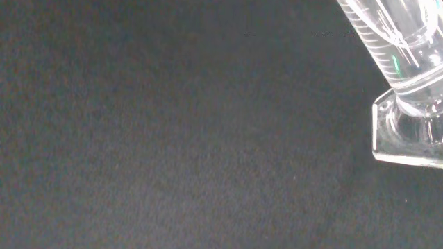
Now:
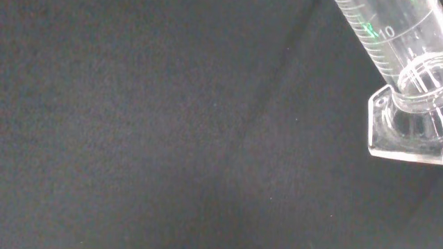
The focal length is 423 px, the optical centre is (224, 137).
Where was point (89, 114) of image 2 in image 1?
[151, 184]
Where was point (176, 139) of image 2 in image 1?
[248, 218]
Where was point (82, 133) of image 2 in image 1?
[143, 205]
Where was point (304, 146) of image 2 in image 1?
[419, 237]
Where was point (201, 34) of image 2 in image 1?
[274, 95]
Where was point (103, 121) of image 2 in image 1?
[165, 192]
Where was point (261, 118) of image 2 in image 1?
[355, 198]
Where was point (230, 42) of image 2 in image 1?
[310, 104]
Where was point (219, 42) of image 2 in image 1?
[297, 104]
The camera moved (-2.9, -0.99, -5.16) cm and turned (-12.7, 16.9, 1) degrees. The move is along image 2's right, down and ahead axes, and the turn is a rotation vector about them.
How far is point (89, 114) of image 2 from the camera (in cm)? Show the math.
Same point in image 1: (151, 184)
Lens distortion: small
Corrected for the turn = (151, 184) rotated by (12.7, -16.9, -1) degrees = (11, 92)
Parallax in x = 11 - 89 = -78 px
Pixels from centre = 11 - 224 = -213 px
Depth = (focal length * move right - pixels from centre * move ahead) / parallax = (423 * (-2.9) - (-213) * (-5.16)) / (-78) = (-1226.7 - 1099.08) / (-78) = -2325.78 / (-78) = 29.8 cm
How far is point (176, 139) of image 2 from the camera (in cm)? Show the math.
Same point in image 1: (248, 218)
Lens distortion: small
Corrected for the turn = (248, 218) rotated by (12.7, -16.9, -1) degrees = (122, 124)
Parallax in x = 122 - 176 = -54 px
Pixels from centre = 122 - 224 = -102 px
Depth = (focal length * move right - pixels from centre * move ahead) / parallax = (423 * (-2.9) - (-102) * (-5.16)) / (-54) = (-1226.7 - 526.32) / (-54) = -1753.02 / (-54) = 32.5 cm
